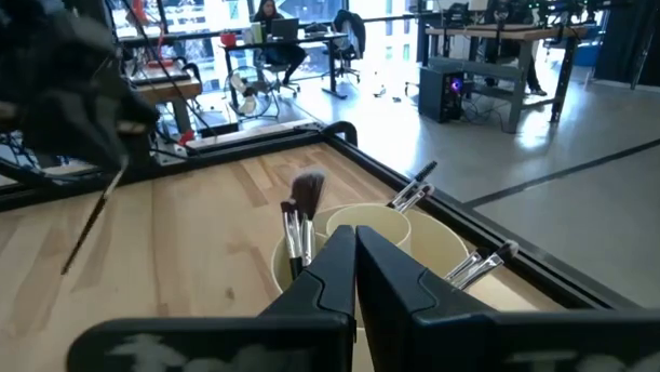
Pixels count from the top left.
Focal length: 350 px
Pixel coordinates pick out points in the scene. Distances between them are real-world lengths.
Input: distance from the spot at pixel (574, 44) to the spot at pixel (105, 158)? Reply in plain English.
Output: It comes to 3.87 m.
Input: Which is closer: the spot at pixel (105, 158), the spot at pixel (536, 93)? Reply in plain English.
Output: The spot at pixel (105, 158) is nearer.
Input: Next: the spot at pixel (574, 44) or the spot at pixel (465, 51), which is closer to the camera? Reply in plain English.
Output: It looks like the spot at pixel (574, 44) is nearer.
Input: Depth to the spot at pixel (632, 71), please. Reply in plain English.
Output: Approximately 3.84 m.
